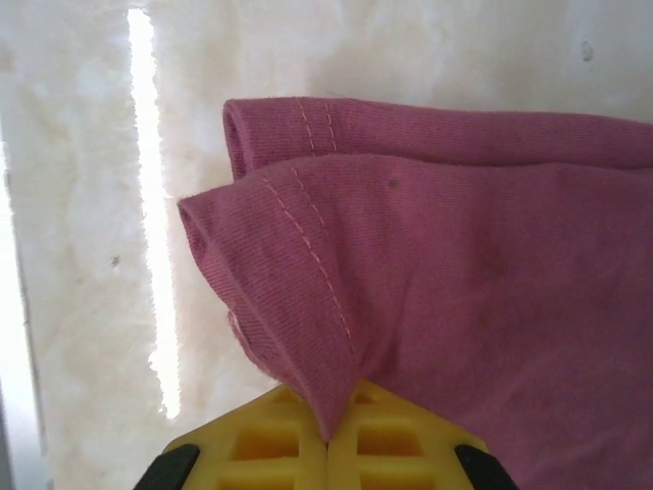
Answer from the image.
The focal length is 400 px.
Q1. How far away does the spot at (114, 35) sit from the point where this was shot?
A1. Its depth is about 11.3 cm.

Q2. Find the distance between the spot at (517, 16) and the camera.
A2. Its depth is about 11.6 cm.

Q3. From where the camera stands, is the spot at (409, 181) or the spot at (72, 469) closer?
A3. Closer: the spot at (409, 181)

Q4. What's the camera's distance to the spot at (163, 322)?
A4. About 12.6 cm.

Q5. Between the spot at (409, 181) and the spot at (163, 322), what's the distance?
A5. It's about 8.6 cm.

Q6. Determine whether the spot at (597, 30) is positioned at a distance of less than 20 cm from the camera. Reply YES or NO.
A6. YES

